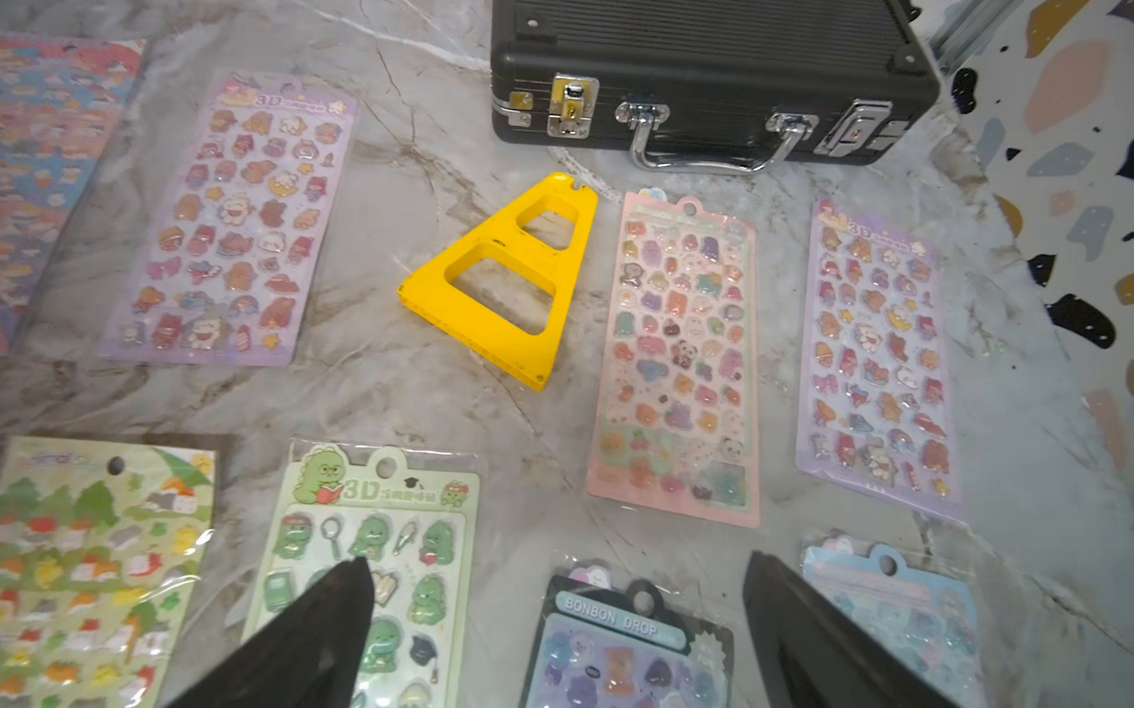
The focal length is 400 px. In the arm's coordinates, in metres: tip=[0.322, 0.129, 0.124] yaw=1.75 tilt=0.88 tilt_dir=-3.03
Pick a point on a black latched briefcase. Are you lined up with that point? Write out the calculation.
Black latched briefcase: pixel (705, 66)
Going straight down, the gripper lands at: (543, 559)
Gap right in the picture ≈ 0.091 m
Gap up in the picture ≈ 0.256 m
Picture right, in the arm's axes = (cos(yaw), sin(yaw)) = (cos(1.75), sin(1.75)) = (-0.178, 0.984)
Picture up, in the arm's axes = (-sin(yaw), cos(yaw)) = (-0.984, -0.178)
Move = gap right × picture right + gap up × picture up = 0.091 × (-0.178, 0.984) + 0.256 × (-0.984, -0.178) = (-0.268, 0.044) m
Target = tip + move = (0.322, 0.129) + (-0.268, 0.044) = (0.054, 0.173) m
Length of the move = √((-0.268)² + 0.044²) = 0.272 m
Lined up (within 0.02 m)? 0.272 ≥ 0.02, so no
